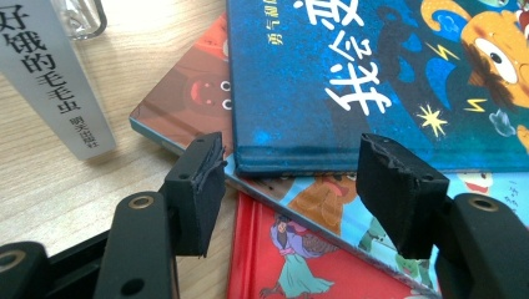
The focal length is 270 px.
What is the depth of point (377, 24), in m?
0.157
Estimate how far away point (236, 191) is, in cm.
12.8
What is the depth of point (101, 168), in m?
0.119
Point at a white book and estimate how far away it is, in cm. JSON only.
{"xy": [53, 75], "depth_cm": 7.0}
